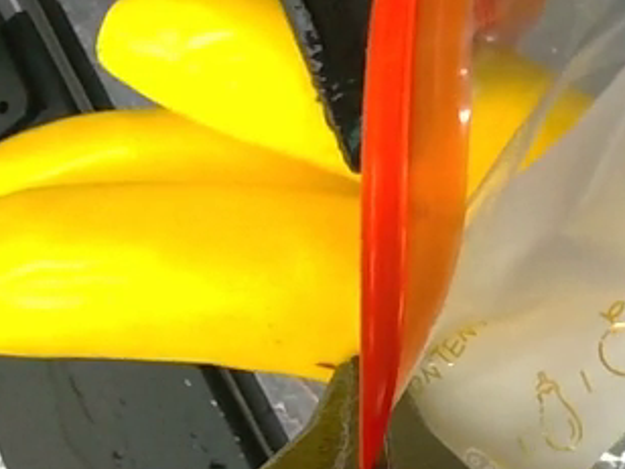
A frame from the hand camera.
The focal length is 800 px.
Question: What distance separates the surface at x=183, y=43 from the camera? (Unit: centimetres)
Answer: 14.7 cm

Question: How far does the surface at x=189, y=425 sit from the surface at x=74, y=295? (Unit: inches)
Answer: 8.7 in

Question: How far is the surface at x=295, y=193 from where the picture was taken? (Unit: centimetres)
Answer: 15.2 cm

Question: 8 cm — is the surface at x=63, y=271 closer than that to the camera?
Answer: No

